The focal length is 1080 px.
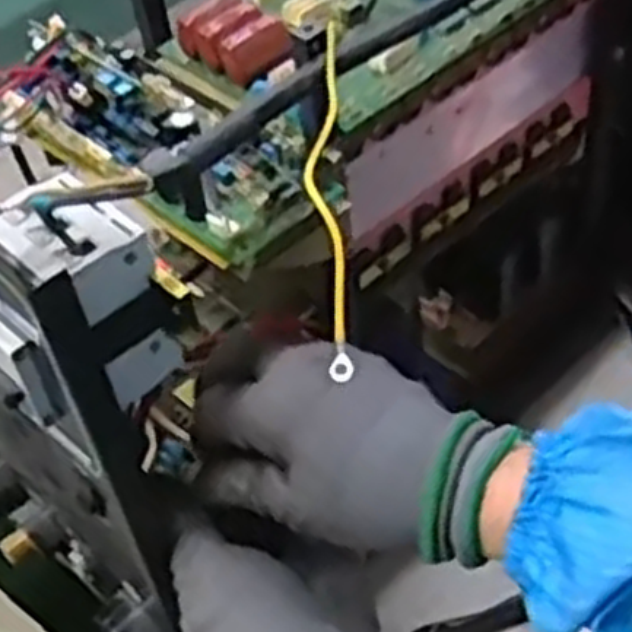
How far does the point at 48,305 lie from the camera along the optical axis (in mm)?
361

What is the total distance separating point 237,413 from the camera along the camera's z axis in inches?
17.78

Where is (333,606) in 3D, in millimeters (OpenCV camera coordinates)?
(8, 125, 460)

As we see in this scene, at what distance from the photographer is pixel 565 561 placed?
1.270 ft

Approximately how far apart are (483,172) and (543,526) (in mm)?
249

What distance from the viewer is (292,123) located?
0.48 meters

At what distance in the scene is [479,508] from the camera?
42.5 centimetres

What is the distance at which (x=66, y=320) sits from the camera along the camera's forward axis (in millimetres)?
367

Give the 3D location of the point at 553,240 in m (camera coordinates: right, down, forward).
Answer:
(0.152, -0.048, 0.687)

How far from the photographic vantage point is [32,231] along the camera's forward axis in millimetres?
407

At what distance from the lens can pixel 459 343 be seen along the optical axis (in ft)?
2.25

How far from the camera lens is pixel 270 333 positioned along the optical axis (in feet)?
1.88

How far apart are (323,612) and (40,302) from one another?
0.602 ft

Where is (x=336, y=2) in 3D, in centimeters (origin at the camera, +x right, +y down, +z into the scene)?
(1.1, -15.0, 53.1)
